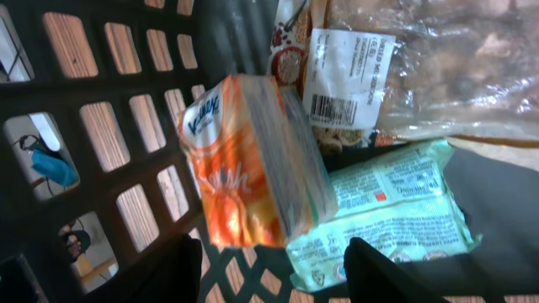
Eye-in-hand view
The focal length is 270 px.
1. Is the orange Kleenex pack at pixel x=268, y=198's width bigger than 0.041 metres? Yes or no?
yes
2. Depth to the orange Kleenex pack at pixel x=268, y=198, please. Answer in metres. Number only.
0.116
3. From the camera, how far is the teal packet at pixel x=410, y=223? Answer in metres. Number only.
0.154
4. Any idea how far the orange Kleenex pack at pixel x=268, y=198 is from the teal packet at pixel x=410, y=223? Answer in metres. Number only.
0.091
